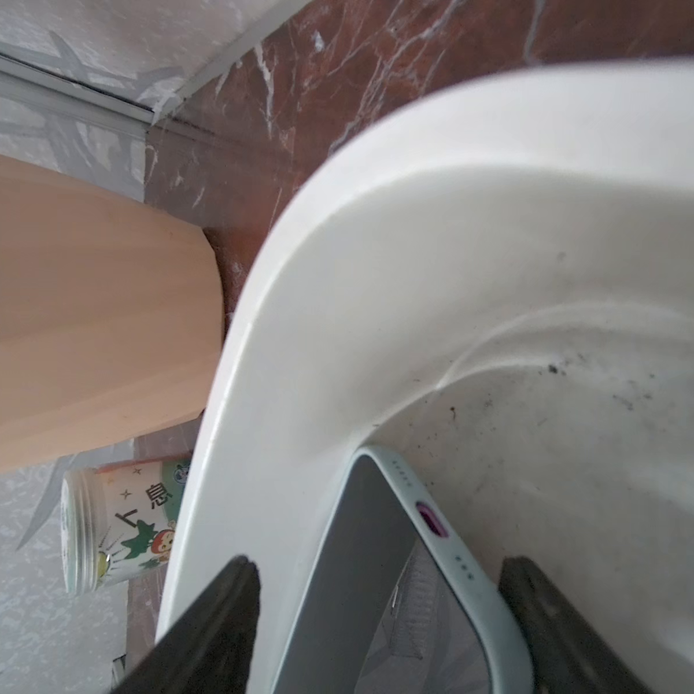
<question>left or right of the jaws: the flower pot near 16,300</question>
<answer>left</answer>
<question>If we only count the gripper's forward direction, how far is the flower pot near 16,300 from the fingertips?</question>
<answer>0.117 m</answer>
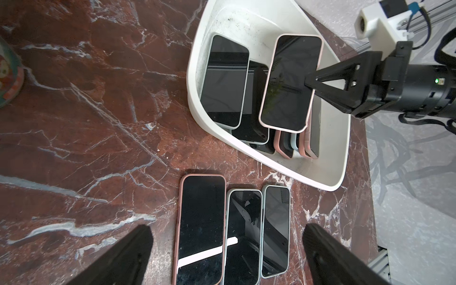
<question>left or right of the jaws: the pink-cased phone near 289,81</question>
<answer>right</answer>
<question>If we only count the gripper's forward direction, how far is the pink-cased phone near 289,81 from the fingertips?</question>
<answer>0.202 m</answer>
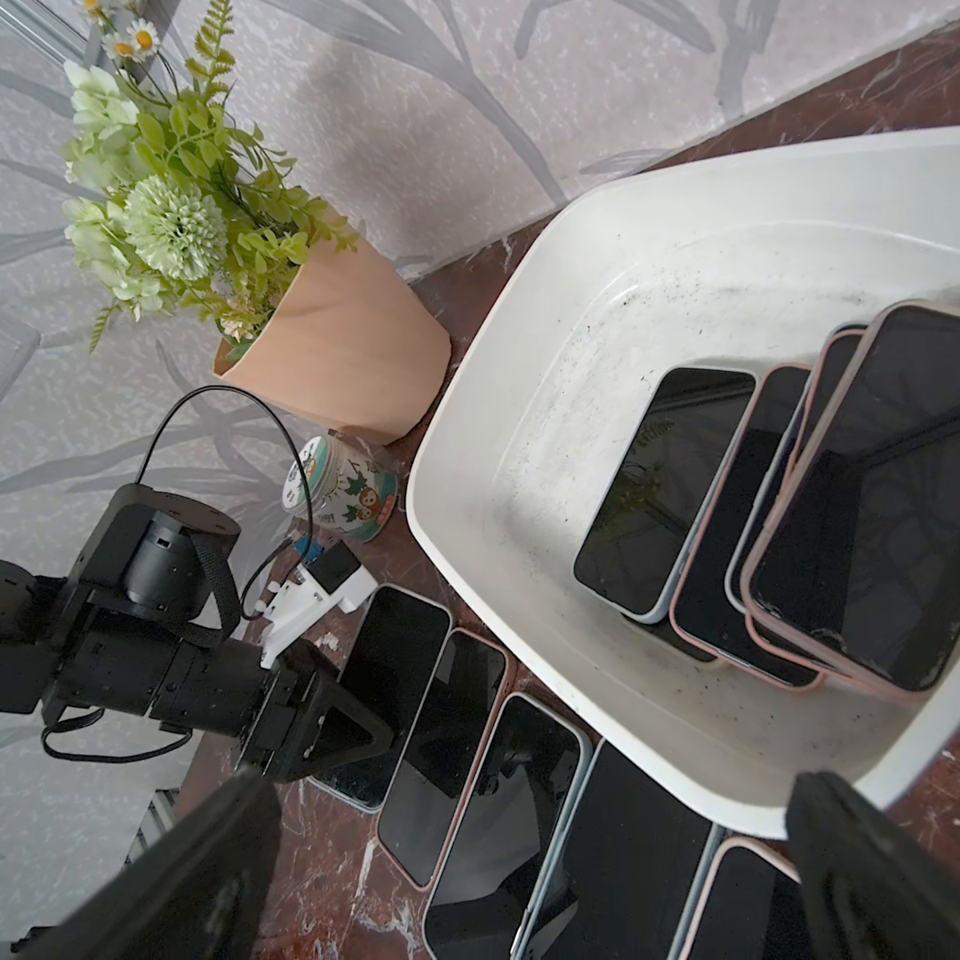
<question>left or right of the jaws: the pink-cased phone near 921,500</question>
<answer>right</answer>
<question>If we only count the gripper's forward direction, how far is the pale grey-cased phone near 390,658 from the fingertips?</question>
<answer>0.292 m</answer>
